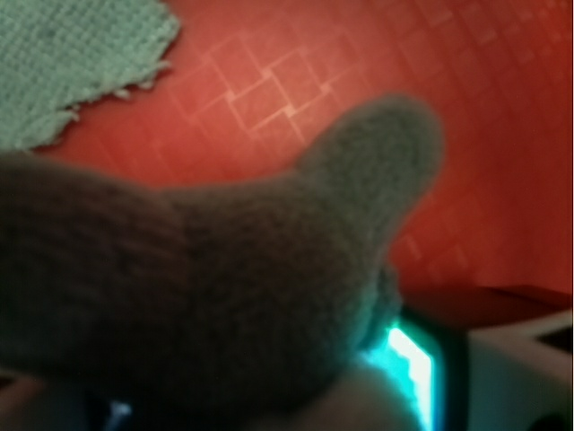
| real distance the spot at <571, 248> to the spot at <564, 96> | 0.042 m |
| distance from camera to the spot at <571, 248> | 0.075 m |
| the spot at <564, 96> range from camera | 0.068 m |
